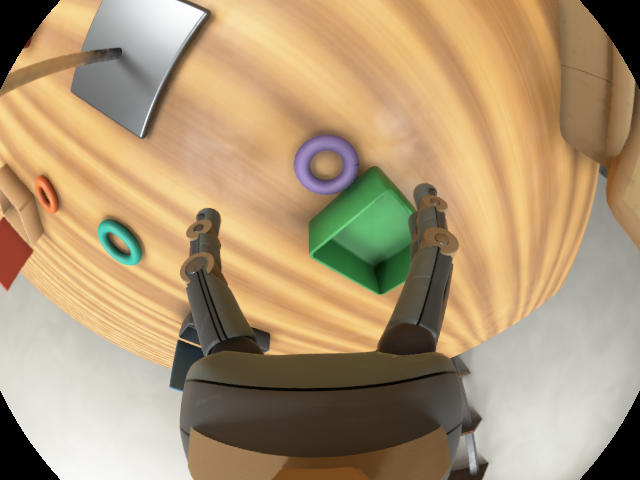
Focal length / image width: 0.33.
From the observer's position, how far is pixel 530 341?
104.6cm

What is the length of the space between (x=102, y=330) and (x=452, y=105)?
122.1 cm

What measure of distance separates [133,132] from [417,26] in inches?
8.64

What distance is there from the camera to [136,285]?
0.26m

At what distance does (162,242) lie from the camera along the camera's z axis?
0.645ft

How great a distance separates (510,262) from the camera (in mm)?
262

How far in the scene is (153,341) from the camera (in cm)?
47.0

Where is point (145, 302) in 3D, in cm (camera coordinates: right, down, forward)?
(-32.9, 11.8, 29.5)

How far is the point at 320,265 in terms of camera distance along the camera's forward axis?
0.759 feet

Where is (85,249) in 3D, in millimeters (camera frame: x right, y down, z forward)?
(-385, 16, 195)

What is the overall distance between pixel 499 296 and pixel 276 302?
0.47 metres

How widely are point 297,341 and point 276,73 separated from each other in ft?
1.39

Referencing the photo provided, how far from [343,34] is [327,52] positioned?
0.66 inches

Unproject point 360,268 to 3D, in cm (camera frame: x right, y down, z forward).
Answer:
(4.0, 2.8, 20.8)

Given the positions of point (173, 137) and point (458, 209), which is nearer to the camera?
point (173, 137)

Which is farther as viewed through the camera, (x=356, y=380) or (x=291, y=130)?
(x=291, y=130)

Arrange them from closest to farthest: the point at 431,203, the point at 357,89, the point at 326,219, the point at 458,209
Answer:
1. the point at 431,203
2. the point at 357,89
3. the point at 326,219
4. the point at 458,209

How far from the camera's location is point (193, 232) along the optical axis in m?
0.10

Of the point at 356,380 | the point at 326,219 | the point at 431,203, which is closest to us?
the point at 356,380

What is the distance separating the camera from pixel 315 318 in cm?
32.1

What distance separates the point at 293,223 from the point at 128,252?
0.776 ft

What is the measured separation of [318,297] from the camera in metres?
0.28

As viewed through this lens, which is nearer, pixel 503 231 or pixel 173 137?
pixel 173 137
